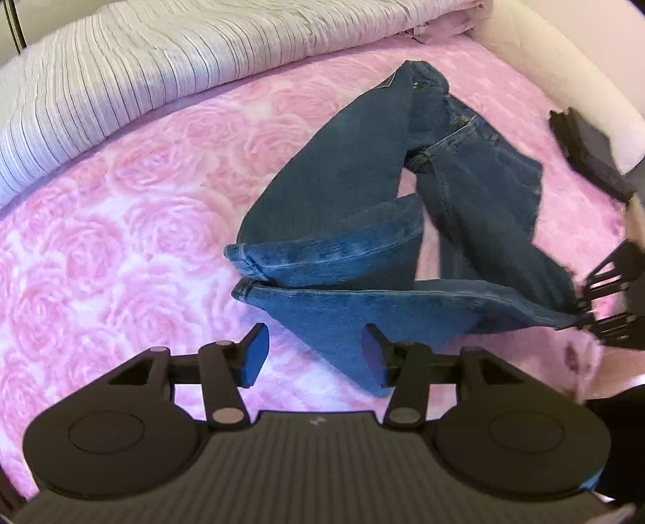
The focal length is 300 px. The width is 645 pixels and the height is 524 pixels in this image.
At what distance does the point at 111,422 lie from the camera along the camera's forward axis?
4.6cm

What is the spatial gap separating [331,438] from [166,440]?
33 mm

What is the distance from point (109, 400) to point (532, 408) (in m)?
0.10

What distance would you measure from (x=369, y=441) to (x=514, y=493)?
1.24 inches

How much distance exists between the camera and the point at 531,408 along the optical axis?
0.05m

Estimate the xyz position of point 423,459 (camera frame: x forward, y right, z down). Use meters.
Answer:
(0.044, 0.018, 0.034)

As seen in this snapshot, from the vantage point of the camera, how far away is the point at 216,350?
0.10 meters

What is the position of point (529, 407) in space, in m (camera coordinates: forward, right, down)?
(0.052, 0.048, 0.032)

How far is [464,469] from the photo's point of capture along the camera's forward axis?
39mm

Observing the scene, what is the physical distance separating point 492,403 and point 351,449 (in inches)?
1.39

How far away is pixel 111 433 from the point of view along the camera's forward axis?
43 millimetres

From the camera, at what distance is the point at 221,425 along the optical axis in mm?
55

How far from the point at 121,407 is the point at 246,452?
0.106 ft

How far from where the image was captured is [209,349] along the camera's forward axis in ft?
0.31

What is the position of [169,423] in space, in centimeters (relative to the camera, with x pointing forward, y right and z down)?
(5.0, -3.2, 3.2)

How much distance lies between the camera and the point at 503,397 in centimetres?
5.8

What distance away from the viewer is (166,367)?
0.08 m
